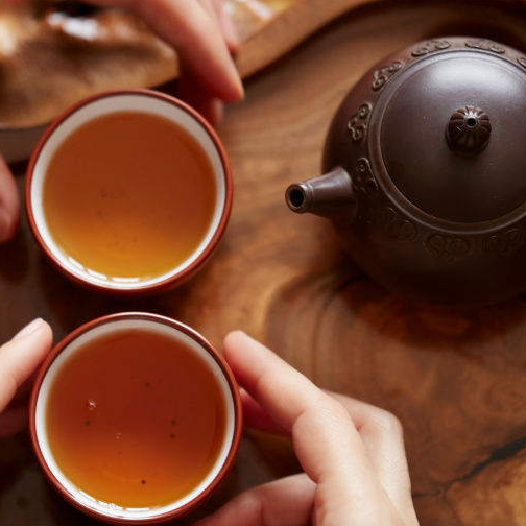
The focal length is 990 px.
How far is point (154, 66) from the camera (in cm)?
36.3
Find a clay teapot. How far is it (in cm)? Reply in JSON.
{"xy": [468, 165], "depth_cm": 29.0}
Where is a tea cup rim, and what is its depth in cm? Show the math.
Location: (139, 512)
Endpoints: (118, 523), (163, 315)
Apparent size = sqrt((163 - 118)^2 + (523 - 315)^2) = 213 px
Real size: about 6.6 cm
Depth = focal length * real size / apparent size = 990 * 6.6 / 213 = 30.7 cm
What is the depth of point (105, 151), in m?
0.342
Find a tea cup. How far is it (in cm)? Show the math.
Location: (134, 419)
Endpoints: (78, 329), (192, 508)
Apparent size = sqrt((192 - 78)^2 + (508 - 329)^2) = 212 px
Real size: about 6.9 cm
Depth = focal length * real size / apparent size = 990 * 6.9 / 212 = 32.2 cm
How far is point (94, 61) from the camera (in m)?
0.362
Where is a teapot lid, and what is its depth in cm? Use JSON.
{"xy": [469, 134], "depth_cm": 28.0}
